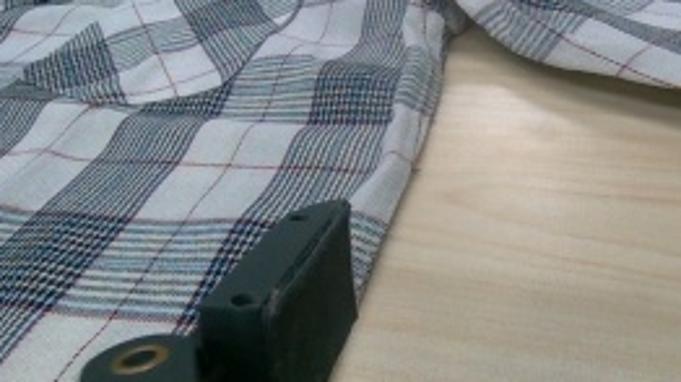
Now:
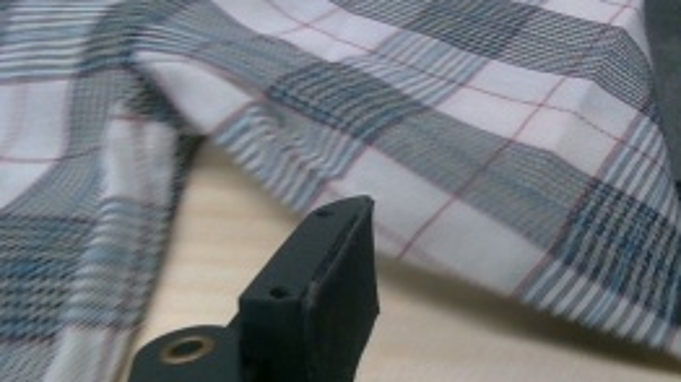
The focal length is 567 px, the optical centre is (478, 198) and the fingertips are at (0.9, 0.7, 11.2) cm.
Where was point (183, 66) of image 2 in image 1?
out of view
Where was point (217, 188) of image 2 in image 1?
[467, 61]
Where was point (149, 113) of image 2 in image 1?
[432, 4]
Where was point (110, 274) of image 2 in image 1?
[418, 83]
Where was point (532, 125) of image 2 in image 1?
out of view
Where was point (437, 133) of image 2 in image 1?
[632, 21]
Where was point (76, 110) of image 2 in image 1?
[369, 16]
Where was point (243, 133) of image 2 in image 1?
[497, 15]
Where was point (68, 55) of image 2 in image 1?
out of view
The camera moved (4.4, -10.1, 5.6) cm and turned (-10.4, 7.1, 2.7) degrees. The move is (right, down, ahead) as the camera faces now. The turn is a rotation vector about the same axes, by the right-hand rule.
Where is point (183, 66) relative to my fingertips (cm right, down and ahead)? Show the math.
Same point in image 1: out of view, so can't triangulate
Depth ≈ 17.4 cm
Right of the camera = (x - centre x) · depth / focal length = (183 - 478) · 17.4 / 567 = -9.1 cm
Down from the camera = (y - centre y) · depth / focal length = (66 - 198) · 17.4 / 567 = -4.1 cm
From the fingertips = (right, down, depth) - fingertips = (-9.1, -4.1, 17.4) - (0.9, 0.7, 11.2) = (-10.0, -4.8, 6.2) cm
Would closing now pinch that exact spot? no
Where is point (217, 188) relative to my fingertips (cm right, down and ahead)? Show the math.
Same point in image 1: (467, 61)
Lens distortion: small
Corrected for the turn = (467, 61) rotated by (10.4, -7.1, -2.7) degrees = (383, -54)
Parallax in y = -54 - 188 = -242 px
Pixels from centre = -54 - 198 = -252 px
Depth = (focal length · move down - pixels from centre · move ahead) / parallax = (567 · (-10.1) - (-252) · 5.6) / (-242) = (-5726.7 - (-1411.2)) / (-242) = -4315.5 / (-242) = 17.8 cm
Right of the camera = (x - centre x) · depth / focal length = (217 - 478) · 17.8 / 567 = -8.2 cm
Down from the camera = (y - centre y) · depth / focal length = (188 - 198) · 17.8 / 567 = -0.3 cm
From the fingertips = (right, down, depth) - fingertips = (-8.2, -0.3, 17.8) - (0.9, 0.7, 11.2) = (-9.1, -1.0, 6.6) cm
Would closing now pinch that exact spot? no
